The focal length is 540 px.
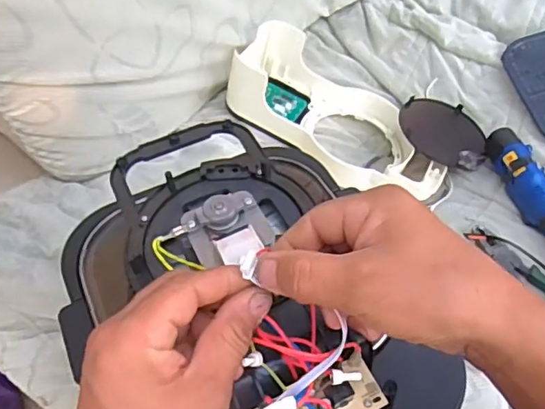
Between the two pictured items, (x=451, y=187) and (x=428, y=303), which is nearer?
(x=428, y=303)

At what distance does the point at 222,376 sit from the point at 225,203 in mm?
159

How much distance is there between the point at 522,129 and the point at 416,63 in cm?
20.3

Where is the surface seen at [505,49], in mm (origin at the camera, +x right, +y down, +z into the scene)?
(378, -251, 860)

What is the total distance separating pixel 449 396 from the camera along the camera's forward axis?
1.343ft

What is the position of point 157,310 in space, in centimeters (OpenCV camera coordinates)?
(-5.9, 5.5, 28.7)

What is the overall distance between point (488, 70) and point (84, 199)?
644 millimetres

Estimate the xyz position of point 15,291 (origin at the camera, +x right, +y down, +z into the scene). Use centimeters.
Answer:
(-28.4, 9.7, 62.2)

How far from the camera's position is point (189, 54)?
73.8 cm

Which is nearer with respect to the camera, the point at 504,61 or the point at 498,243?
the point at 498,243

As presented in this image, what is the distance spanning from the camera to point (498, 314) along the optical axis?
264 mm

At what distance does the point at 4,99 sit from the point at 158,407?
0.455m

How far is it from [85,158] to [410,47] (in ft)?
1.799

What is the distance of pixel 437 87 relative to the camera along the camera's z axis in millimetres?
864

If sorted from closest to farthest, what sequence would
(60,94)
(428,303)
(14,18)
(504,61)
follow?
(428,303), (14,18), (60,94), (504,61)

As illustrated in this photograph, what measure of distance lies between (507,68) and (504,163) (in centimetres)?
20.0

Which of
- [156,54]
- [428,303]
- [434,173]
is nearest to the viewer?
[428,303]

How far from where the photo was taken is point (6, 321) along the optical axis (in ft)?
2.077

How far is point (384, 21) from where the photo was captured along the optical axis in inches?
35.97

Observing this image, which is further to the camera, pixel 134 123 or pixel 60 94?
pixel 134 123

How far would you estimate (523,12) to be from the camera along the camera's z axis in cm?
88.8

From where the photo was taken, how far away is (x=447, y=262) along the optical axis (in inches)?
10.69

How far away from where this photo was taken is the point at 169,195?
1.573ft
